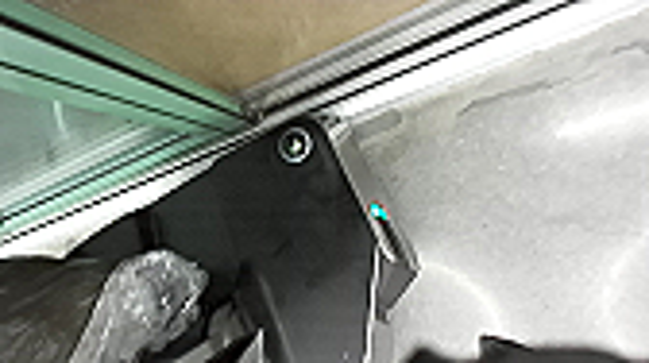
foreground pick, point <380, 102> vs point <253, 183> = Point <253, 183>
farther from camera (point <627, 79> vs point <75, 341>) = Point <627, 79>
point <280, 133> z distance from camera = 55.1 centimeters
point <233, 83> range from camera = 76.8 centimeters
measured depth of point <280, 310> = 52.2 centimeters
real distance point <280, 133> to point <75, 341> = 36.7 centimeters
real distance point <280, 310> to point <253, 183> = 20.3 centimeters
